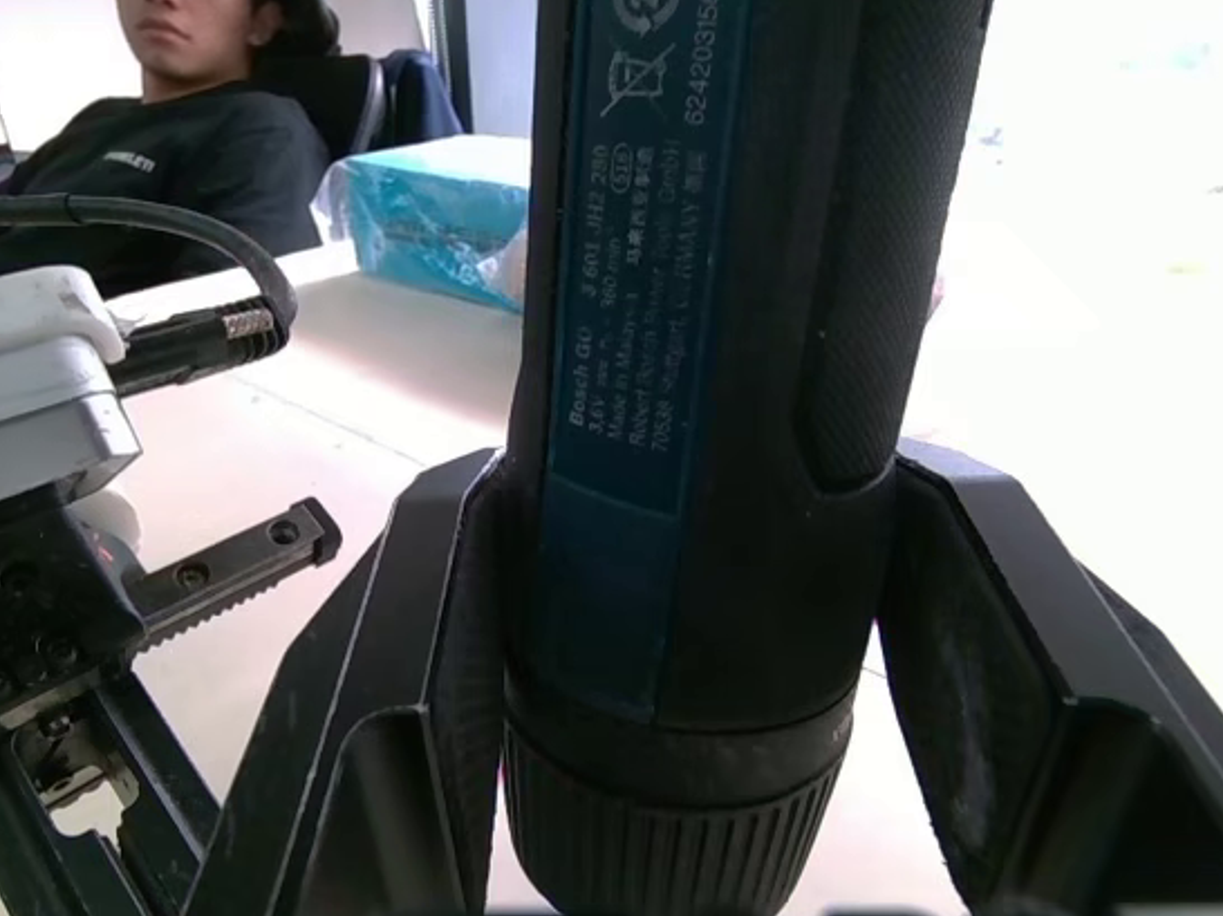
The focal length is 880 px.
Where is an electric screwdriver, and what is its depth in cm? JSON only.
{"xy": [760, 61], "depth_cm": 5.9}
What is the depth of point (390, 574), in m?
0.070
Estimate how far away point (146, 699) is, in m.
0.157
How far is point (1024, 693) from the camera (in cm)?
6.1
